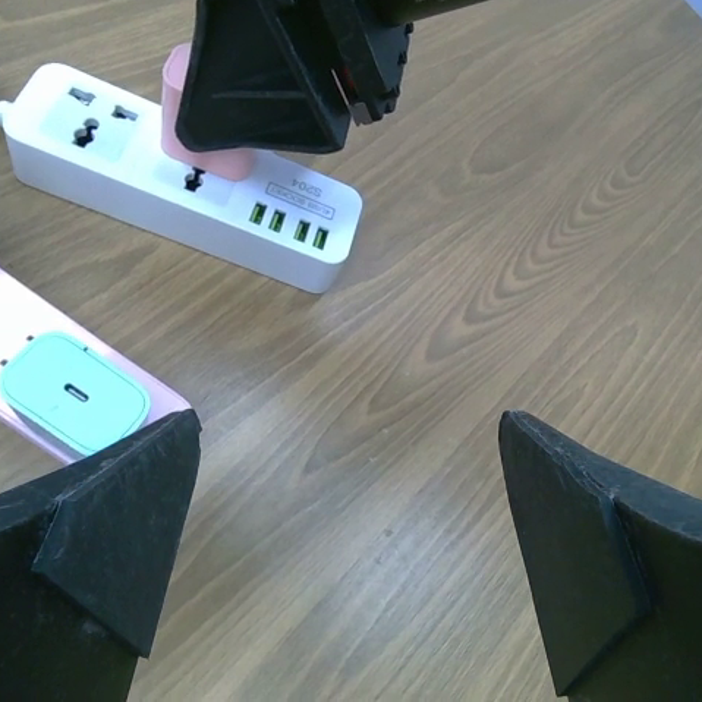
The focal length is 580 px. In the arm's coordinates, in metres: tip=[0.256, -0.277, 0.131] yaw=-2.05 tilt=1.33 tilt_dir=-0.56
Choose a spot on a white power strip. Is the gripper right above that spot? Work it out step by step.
White power strip: pixel (82, 137)
Spot straight below the gripper: (271, 501)
Error right in the image ≈ -0.099 m
Error up in the image ≈ 0.143 m
Image right, in the arm's axes = (cos(yaw), sin(yaw)) = (cos(-2.05), sin(-2.05)) = (-0.461, -0.887)
Image up, in the arm's axes = (-sin(yaw), cos(yaw)) = (0.887, -0.461)
Move = error right × image right + error up × image up = -0.099 × (-0.461, -0.887) + 0.143 × (0.887, -0.461) = (0.172, 0.022) m
New position = tip + move = (0.256, -0.277) + (0.172, 0.022) = (0.428, -0.255) m
Distance to move = √(0.172² + 0.022²) = 0.173 m
Lined up (within 0.02 m)? 0.173 ≥ 0.02, so no
